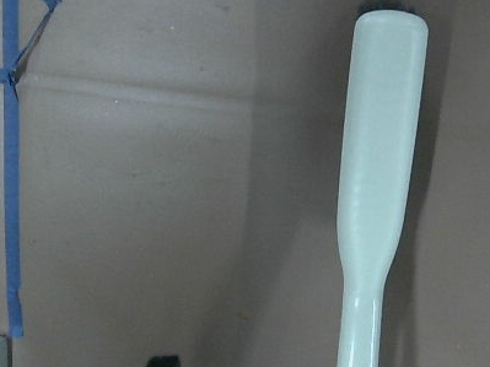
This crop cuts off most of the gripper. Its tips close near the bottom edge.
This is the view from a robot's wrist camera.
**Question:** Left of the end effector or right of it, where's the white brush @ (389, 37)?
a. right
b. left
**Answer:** a.

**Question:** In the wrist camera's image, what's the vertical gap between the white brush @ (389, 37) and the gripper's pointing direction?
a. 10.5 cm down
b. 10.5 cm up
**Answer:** b.

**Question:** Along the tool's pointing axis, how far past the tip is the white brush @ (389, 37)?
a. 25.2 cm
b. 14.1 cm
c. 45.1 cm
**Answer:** b.

